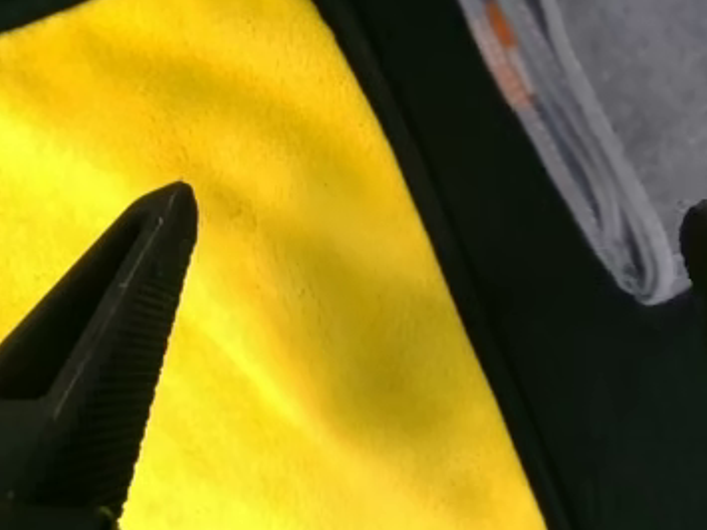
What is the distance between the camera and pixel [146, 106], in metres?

Pixel [146, 106] sits about 0.191 metres away.

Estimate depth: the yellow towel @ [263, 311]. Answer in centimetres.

Approximately 20.4 centimetres.

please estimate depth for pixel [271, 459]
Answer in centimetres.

I'd estimate 21.3 centimetres.

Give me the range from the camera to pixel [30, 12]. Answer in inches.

Close to 7.3 inches.

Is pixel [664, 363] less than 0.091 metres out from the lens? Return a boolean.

false

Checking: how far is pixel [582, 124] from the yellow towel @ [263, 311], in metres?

Roughly 0.112 metres.

